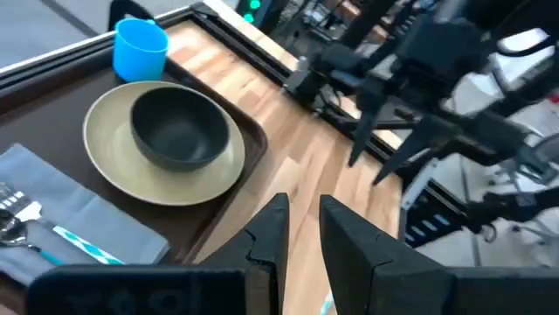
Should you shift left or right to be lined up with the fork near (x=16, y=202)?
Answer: left
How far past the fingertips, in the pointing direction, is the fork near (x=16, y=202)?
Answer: approx. 20.2 cm
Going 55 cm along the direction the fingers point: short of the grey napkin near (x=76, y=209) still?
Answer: no
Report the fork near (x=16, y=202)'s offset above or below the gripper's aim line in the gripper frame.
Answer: down by 10.8 cm
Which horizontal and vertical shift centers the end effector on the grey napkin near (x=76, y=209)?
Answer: left by 27.8 cm; down by 13.0 cm
